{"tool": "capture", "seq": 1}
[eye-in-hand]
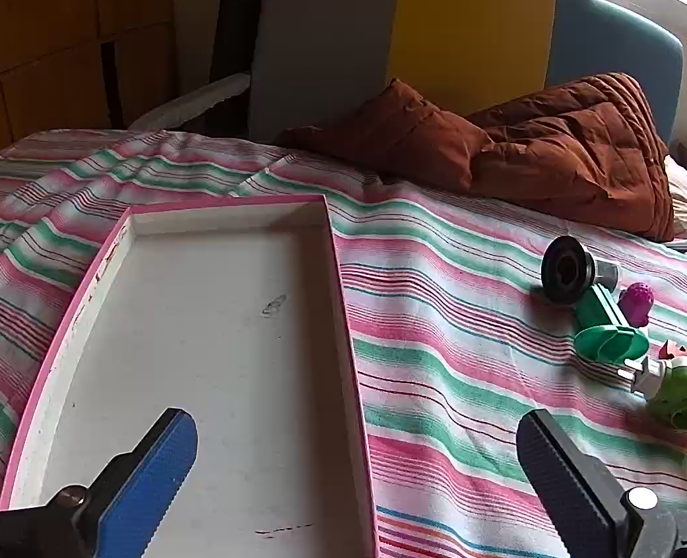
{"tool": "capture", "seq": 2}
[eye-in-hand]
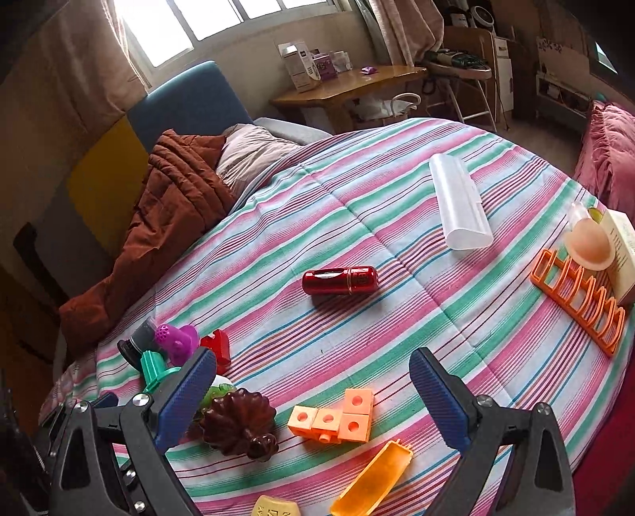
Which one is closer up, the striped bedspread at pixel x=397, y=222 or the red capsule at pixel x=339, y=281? The red capsule
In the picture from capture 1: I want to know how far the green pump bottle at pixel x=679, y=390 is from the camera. About 20.1 cm
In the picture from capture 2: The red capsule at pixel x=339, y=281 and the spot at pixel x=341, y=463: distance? About 15.9 cm
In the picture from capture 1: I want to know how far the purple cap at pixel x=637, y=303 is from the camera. About 27.7 cm
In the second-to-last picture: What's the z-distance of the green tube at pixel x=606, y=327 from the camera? About 24.7 cm
